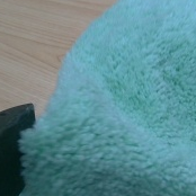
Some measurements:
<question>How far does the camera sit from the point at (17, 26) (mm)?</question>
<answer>216 mm</answer>
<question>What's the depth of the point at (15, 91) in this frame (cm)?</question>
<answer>17.8 cm</answer>
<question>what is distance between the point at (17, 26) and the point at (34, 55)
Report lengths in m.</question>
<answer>0.042 m</answer>
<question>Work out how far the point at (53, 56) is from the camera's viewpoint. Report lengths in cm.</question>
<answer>18.6 cm</answer>
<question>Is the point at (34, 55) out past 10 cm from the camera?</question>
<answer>yep</answer>
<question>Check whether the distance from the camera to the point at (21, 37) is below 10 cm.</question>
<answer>nope</answer>
